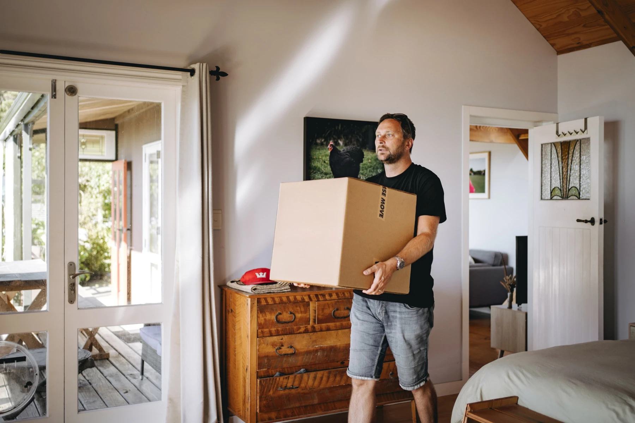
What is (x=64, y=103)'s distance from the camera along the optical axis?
273 centimetres

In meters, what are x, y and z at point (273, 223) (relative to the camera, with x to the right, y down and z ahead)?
(-0.27, 0.07, 3.19)

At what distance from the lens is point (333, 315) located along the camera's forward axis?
2.86 metres

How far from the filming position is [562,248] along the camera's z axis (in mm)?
3957

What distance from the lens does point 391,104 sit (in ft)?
11.7

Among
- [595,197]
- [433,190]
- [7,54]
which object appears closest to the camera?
[433,190]

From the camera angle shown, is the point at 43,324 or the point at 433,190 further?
the point at 43,324

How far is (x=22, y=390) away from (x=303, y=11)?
262cm

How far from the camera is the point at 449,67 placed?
149 inches

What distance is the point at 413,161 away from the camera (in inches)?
143

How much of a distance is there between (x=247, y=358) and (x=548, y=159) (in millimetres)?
2808

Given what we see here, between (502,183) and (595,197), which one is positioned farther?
(502,183)

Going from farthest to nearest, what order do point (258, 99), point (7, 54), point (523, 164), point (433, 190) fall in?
1. point (523, 164)
2. point (258, 99)
3. point (7, 54)
4. point (433, 190)

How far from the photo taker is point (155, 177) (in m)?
2.97

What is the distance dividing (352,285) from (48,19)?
6.89ft

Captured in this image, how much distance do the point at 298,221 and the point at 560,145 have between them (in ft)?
9.53

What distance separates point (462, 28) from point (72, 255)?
3.00 metres

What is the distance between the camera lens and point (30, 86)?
2662 millimetres

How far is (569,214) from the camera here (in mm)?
3912

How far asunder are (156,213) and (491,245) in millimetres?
5605

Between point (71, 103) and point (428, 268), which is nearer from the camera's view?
point (428, 268)

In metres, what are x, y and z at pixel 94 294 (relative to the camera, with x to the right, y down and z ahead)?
(-1.19, 0.44, 2.81)

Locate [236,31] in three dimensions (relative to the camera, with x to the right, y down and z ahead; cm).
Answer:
(-47, -105, 308)
